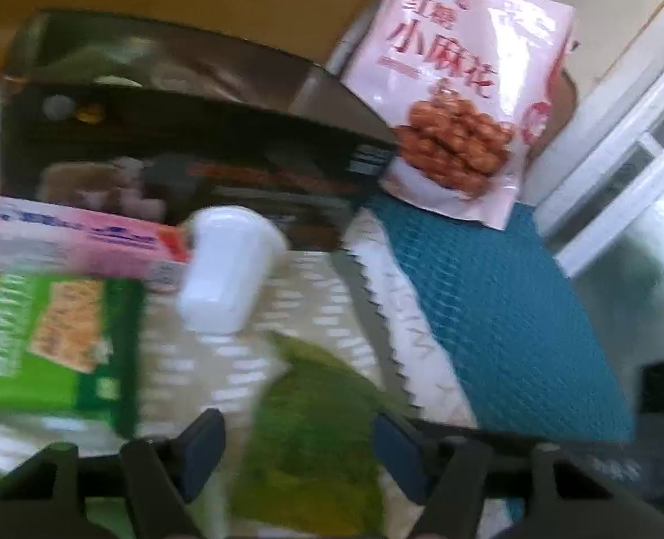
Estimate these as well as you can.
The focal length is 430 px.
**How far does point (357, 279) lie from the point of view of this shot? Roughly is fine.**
26 centimeters

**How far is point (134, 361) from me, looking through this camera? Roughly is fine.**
14 centimeters

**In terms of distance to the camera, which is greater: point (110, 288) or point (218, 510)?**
Point (110, 288)

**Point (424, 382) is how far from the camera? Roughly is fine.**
23 centimeters

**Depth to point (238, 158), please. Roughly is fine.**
18 centimeters

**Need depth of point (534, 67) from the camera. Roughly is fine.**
30 centimeters

